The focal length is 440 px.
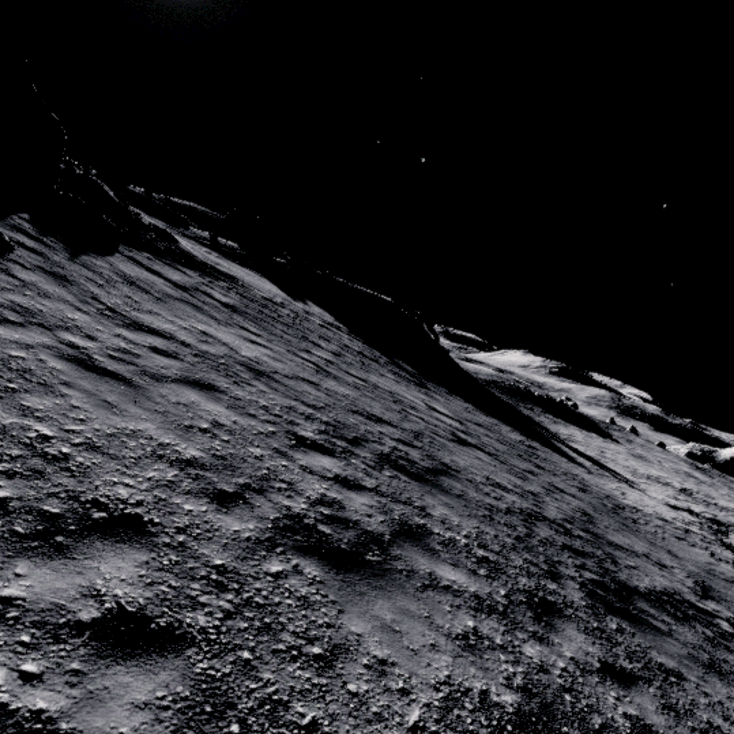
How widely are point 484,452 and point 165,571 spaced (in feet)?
40.6

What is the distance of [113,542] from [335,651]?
1998 millimetres

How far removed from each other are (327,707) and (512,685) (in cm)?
226

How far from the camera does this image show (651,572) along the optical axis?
36.4 ft

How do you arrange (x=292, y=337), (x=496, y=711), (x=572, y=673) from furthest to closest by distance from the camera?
(x=292, y=337), (x=572, y=673), (x=496, y=711)

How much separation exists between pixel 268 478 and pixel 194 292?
34.3ft

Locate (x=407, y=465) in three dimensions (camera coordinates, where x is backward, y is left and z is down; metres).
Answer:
(-9.04, -0.82, 2.06)

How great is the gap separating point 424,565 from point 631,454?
172 feet

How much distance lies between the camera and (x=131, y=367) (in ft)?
21.3

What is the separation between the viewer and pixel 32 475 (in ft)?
11.4

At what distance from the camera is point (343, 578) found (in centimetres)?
443

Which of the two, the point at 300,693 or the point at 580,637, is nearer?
the point at 300,693

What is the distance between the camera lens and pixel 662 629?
7791mm

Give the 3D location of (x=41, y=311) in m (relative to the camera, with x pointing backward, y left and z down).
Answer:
(-6.68, 5.21, -0.88)

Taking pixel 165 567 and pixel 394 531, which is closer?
pixel 165 567

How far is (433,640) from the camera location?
168 inches

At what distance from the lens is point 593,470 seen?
2585 centimetres

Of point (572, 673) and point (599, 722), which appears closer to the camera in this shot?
point (599, 722)

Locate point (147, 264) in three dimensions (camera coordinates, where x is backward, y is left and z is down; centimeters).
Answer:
(-1415, 730, -335)

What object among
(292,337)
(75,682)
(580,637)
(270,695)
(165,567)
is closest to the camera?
(75,682)

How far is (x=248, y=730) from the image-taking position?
8.34ft

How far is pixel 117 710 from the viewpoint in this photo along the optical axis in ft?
7.44

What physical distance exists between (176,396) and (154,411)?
30.6 inches
